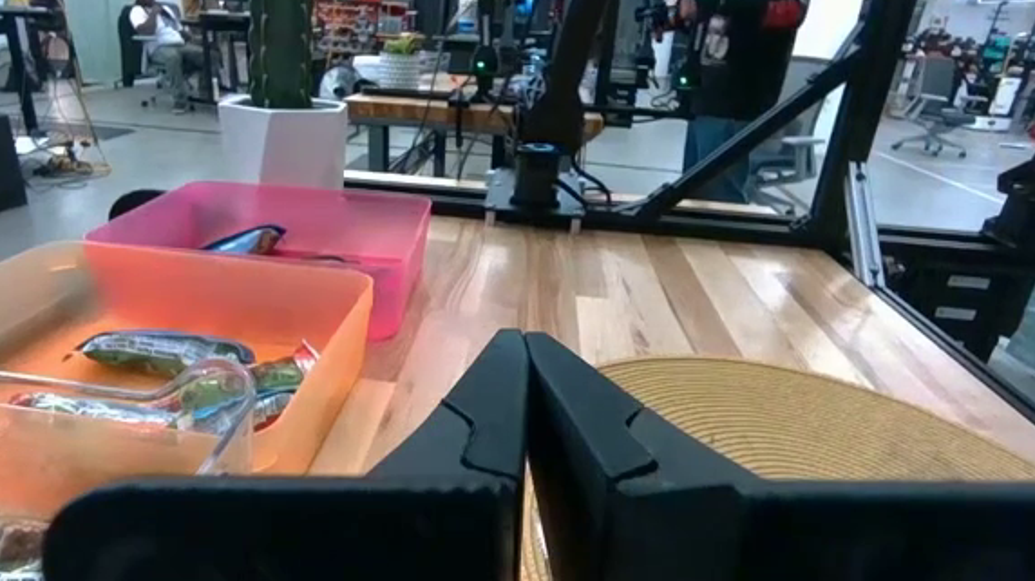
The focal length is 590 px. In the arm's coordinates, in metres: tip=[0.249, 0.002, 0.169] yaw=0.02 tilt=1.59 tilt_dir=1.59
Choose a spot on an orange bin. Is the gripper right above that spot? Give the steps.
Orange bin: pixel (6, 321)
Going straight down, the gripper lands: below the image
Gap right in the image ≈ -0.330 m
Gap up in the image ≈ 0.268 m
Image right, in the arm's axes = (cos(yaw), sin(yaw)) = (cos(0.02), sin(0.02)) = (1.000, 0.020)
Image up, in the arm's axes = (-sin(yaw), cos(yaw)) = (-0.020, 1.000)
Move = gap right × image right + gap up × image up = -0.330 × (1.000, 0.020) + 0.268 × (-0.020, 1.000) = (-0.335, 0.261) m
Target = tip + move = (0.249, 0.002) + (-0.335, 0.261) = (-0.086, 0.263) m
Length of the move = √((-0.335)² + 0.261²) = 0.425 m
Lined up (within 0.02 m)? 0.425 ≥ 0.02, so no
